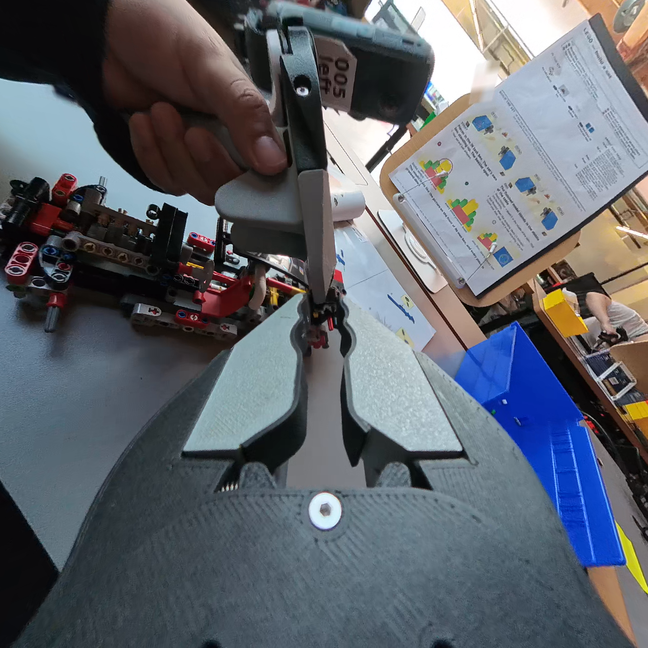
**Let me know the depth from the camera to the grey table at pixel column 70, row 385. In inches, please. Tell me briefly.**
Depth: 6.0 inches.

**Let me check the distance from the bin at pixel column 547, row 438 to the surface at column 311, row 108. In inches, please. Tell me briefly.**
Close to 24.6 inches.

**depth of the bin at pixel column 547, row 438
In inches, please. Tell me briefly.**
Depth: 19.2 inches.

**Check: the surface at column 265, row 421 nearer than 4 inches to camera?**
yep

